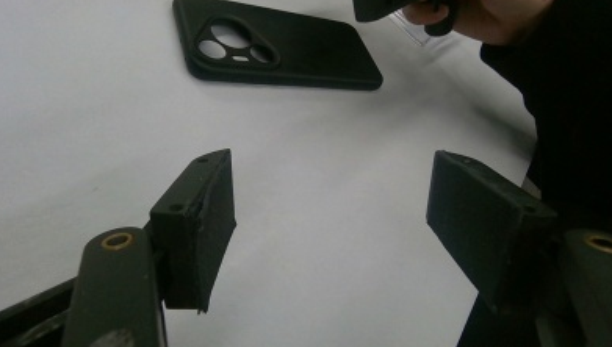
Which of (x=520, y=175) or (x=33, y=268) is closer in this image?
(x=33, y=268)

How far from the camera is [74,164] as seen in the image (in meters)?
0.155

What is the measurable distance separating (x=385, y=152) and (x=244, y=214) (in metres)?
0.128

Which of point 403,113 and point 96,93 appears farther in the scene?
point 403,113

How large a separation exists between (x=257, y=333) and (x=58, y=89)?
0.158 m

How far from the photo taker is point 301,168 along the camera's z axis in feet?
0.708

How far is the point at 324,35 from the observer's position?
0.287 meters

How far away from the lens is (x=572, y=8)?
265 millimetres

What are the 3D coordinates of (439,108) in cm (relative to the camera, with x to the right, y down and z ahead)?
(12.8, -6.2, 32.8)

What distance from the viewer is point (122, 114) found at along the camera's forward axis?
17.9 cm

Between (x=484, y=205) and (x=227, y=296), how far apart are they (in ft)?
0.392

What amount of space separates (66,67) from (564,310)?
0.227 meters

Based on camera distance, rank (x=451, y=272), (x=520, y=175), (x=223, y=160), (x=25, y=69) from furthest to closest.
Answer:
(x=520, y=175) > (x=451, y=272) > (x=25, y=69) > (x=223, y=160)

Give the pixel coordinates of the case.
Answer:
(279,46)

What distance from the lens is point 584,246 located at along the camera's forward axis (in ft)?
0.211

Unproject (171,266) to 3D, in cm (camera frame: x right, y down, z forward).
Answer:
(-2.9, 2.0, 7.2)

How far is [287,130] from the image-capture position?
22.6 cm

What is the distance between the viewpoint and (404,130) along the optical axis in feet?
0.934
